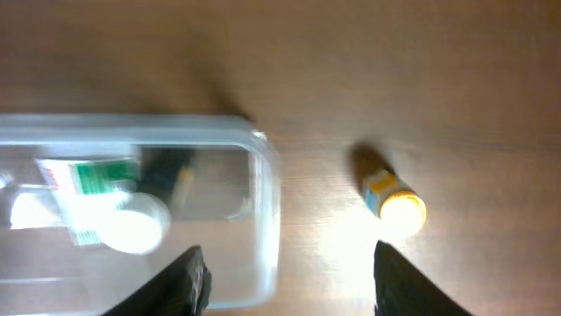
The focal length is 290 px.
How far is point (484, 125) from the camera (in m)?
0.291
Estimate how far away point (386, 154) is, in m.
0.290
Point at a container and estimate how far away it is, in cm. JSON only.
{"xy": [67, 276], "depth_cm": 30.4}
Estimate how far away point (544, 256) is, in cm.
36.3
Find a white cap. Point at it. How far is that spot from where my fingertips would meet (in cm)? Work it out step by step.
Where the fingertips would meet: pixel (277, 261), depth: about 9.5 cm
White cap: pixel (133, 227), depth: about 16.4 cm
Forward = object depth - fingertip depth = 16.4 - 9.5 = 6.9 cm
Right of the fingertips: about -8.3 cm
Down from the fingertips: about 0.6 cm
Distance = sqrt(forward^2 + right^2 + down^2) = sqrt(6.9^2 + (-8.3)^2 + 0.6^2) = 10.8 cm
